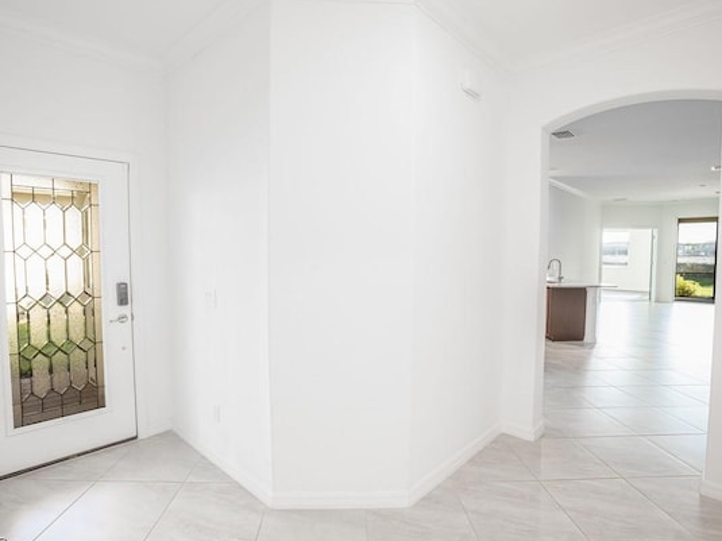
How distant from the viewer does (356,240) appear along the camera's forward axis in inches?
96.4

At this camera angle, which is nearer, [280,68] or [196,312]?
[280,68]

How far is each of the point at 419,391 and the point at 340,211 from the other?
1.17 m

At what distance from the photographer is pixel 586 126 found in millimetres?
5069

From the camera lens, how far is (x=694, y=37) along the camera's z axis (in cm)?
275

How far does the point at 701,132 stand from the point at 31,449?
754cm

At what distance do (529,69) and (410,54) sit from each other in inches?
56.7

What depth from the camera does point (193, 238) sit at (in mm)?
3142

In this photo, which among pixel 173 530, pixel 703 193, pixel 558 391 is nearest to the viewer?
pixel 173 530

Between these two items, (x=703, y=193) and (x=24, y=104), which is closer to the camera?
(x=24, y=104)

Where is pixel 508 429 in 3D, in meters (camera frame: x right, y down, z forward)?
(1.20, 1.30, 3.60)

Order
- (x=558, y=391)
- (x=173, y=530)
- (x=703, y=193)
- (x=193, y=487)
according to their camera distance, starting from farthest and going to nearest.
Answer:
(x=703, y=193)
(x=558, y=391)
(x=193, y=487)
(x=173, y=530)

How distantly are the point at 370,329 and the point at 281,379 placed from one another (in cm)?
59

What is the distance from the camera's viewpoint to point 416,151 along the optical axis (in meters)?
2.48

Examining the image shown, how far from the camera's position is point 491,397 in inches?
137

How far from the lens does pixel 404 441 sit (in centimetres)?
254

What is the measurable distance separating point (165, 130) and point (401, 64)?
2.07 meters

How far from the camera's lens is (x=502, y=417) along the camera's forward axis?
3.62m

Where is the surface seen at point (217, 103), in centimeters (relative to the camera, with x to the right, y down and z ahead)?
(-95, -111, 284)

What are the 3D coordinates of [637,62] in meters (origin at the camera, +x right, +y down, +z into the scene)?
(1.83, -1.38, 2.96)

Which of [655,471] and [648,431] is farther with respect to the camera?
[648,431]

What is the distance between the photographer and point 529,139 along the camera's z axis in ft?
11.2

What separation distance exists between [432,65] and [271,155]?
1.11 metres
